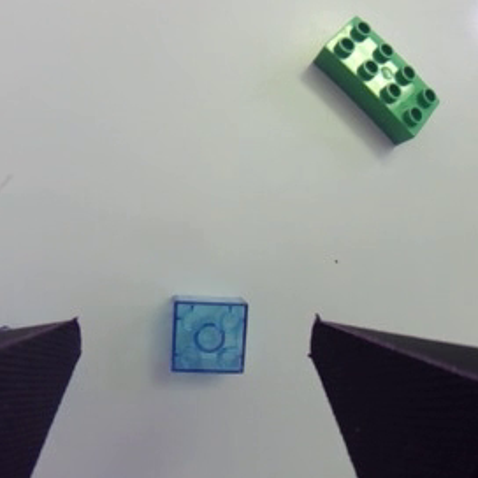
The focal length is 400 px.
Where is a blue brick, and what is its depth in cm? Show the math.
Location: (210, 334)
Edge pixels: (173, 334), (245, 338)
Span in pixels = √((245 − 173)² + (338 − 334)²) = 72 px
True span ≈ 3.0 cm
Distance = focal length × true span ÷ span in pixels = 400 × 3.0 ÷ 72 = 16.7 cm
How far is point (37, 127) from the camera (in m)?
0.182
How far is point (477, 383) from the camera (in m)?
0.046
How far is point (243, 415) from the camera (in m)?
0.179
